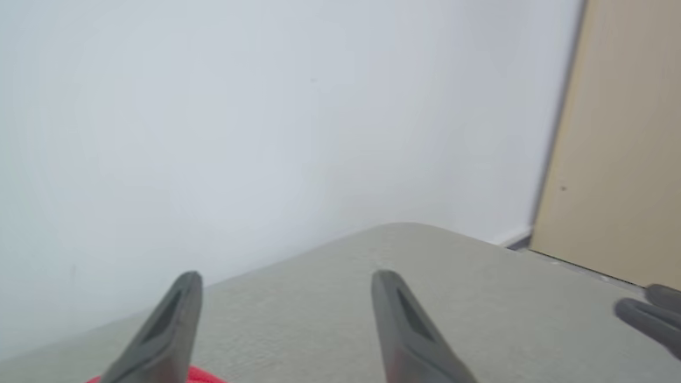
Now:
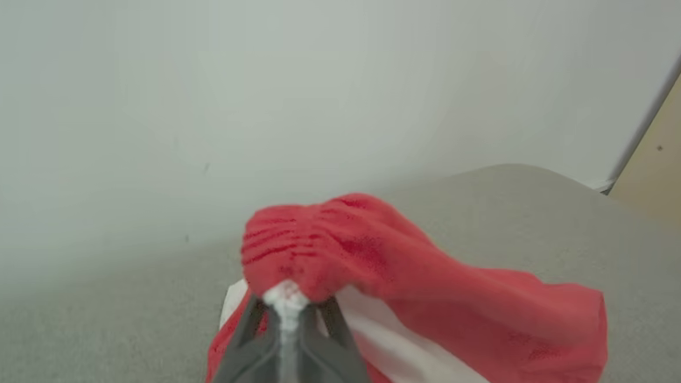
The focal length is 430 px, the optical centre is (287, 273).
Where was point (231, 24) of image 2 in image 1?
[83, 116]
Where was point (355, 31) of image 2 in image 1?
[209, 105]
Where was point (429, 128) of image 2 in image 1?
[314, 178]
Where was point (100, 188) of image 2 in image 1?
out of view
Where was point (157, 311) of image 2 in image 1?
out of view
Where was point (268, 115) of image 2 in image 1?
[141, 188]
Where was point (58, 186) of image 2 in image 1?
out of view
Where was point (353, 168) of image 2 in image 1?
[245, 225]
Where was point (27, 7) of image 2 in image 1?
out of view
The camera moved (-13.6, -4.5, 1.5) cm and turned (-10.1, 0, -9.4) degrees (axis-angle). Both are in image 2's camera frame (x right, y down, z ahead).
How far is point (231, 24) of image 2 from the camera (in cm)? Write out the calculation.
Same point in image 1: (83, 116)
Lens distortion: small
Without the rotation = (83, 116) rotated by (10.1, 0, 9.4) degrees = (101, -12)
Parallax in x = 101 − 231 = -130 px
Pixels from centre = 101 − 287 = -186 px
Depth = (focal length × move right − pixels from centre × move ahead) ÷ parallax = (430 × (-13.6) − (-186) × 1.5) ÷ (-130) = (-5848 − (-279)) ÷ (-130) = -5569 ÷ (-130) = 42.8 cm
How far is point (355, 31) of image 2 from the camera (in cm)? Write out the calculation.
Same point in image 1: (209, 105)
Lens distortion: small
Without the rotation = (209, 105) rotated by (10.1, 0, 9.4) degrees = (239, -2)
Parallax in x = 239 − 355 = -116 px
Pixels from centre = 239 − 287 = -48 px
Depth = (focal length × move right − pixels from centre × move ahead) ÷ parallax = (430 × (-13.6) − (-48) × 1.5) ÷ (-116) = (-5848 − (-72)) ÷ (-116) = -5776 ÷ (-116) = 49.8 cm
